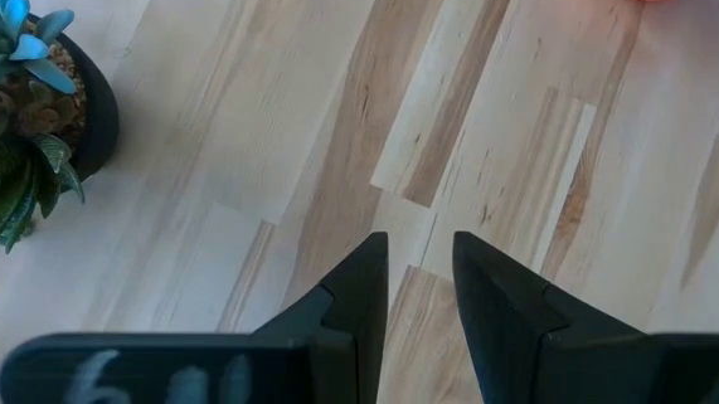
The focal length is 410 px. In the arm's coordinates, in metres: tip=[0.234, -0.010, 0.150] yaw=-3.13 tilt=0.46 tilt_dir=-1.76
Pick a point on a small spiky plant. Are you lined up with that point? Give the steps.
Small spiky plant: at (28, 171)
Spot straight below the gripper: (380, 235)
Error right in the image ≈ -0.162 m
Error up in the image ≈ 0.031 m
Image right, in the arm's axes = (cos(yaw), sin(yaw)) = (cos(-3.13), sin(-3.13)) = (-1.000, -0.012)
Image up, in the arm's axes = (-sin(yaw), cos(yaw)) = (0.012, -1.000)
Move = error right × image right + error up × image up = -0.162 × (-1.000, -0.012) + 0.031 × (0.012, -1.000) = (0.162, -0.029) m
Goal = tip + move = (0.234, -0.010) + (0.162, -0.029) = (0.396, -0.039) m
Distance to move = √(0.162² + (-0.029)²) = 0.165 m
Lined up (within 0.02 m)? 0.165 ≥ 0.02, so no
